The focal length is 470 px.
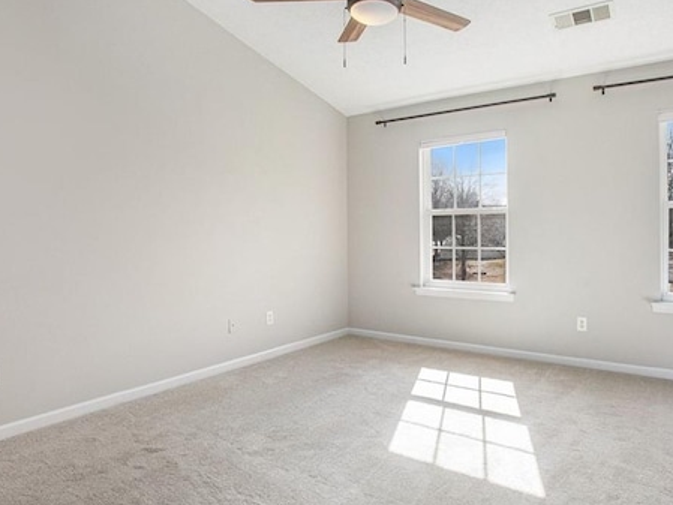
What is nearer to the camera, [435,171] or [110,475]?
[110,475]

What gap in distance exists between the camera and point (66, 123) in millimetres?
3149

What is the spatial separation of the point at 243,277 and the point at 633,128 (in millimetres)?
3462

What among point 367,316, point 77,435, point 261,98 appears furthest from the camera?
point 367,316

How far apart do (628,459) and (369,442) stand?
1.34 metres

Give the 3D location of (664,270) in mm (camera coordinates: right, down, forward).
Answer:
(2584, 141, 3514)

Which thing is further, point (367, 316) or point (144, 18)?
point (367, 316)

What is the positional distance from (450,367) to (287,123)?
274cm

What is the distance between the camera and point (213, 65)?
3.98m

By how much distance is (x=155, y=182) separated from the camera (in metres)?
3.62

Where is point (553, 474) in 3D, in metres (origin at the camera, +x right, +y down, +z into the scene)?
(1.04, 1.06, 2.18)

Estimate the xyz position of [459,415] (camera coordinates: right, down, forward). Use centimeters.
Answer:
(79, 104, 294)

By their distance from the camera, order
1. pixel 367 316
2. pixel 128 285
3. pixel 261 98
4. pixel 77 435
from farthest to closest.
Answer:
pixel 367 316 → pixel 261 98 → pixel 128 285 → pixel 77 435

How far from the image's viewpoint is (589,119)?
12.4 ft

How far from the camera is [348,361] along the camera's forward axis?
14.1 feet

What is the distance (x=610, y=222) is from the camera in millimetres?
3693

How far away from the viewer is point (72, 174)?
10.4 feet

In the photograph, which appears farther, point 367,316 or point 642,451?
point 367,316

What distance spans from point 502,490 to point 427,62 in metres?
3.32

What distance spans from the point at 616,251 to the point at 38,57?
4.29m

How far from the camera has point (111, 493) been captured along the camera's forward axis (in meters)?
2.21

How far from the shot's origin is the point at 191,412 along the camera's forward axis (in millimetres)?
3180

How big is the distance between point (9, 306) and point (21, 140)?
0.98 m
